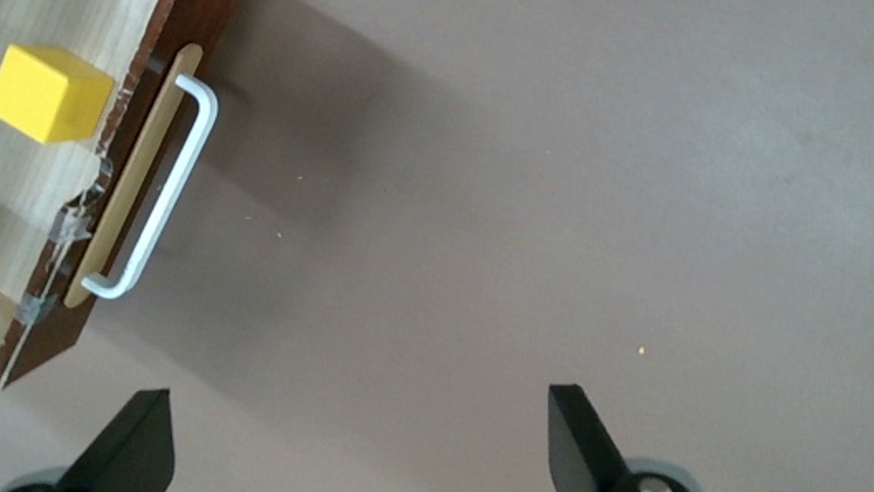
Input: Would the test x < width / 2 evaluate to true for the yellow block at (47,91)?
Output: yes
Input: If you cut the photo in half but wanted to keep the white handle at (95,282), which half would you throw away, left or right?
Output: right
Input: In the camera image, does the white handle at (95,282) fail to be on the gripper's right?
Output: yes
Input: Where should a text box go to avoid covering the yellow block at (47,91), left or right?
Output: right
